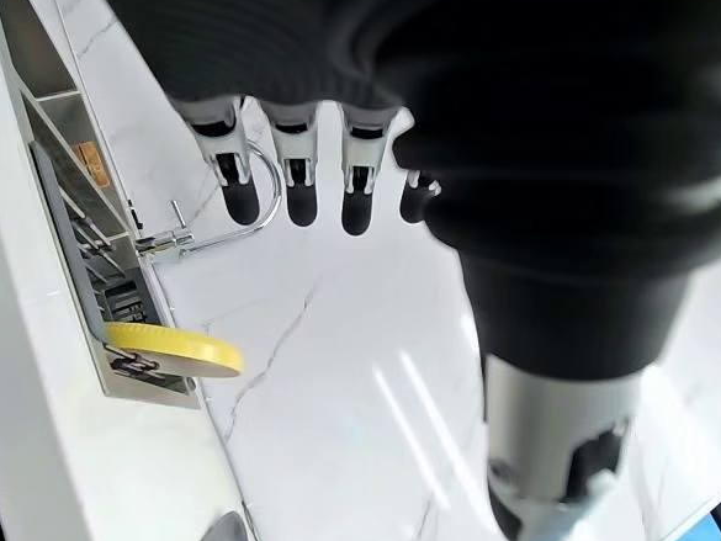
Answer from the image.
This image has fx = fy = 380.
How far off is point (x=254, y=210) from point (x=52, y=158)?
A) 47.4 centimeters
B) 32.7 centimeters
-> A
How far off is point (x=328, y=279) from point (x=328, y=535)?
A) 79.2 centimeters
B) 34.4 centimeters
C) 120.3 centimeters
D) 52.2 centimeters
-> D
How far off is point (x=328, y=503) from point (x=372, y=354)?
A) 30.9 centimeters
B) 48.6 centimeters
C) 76.5 centimeters
-> A
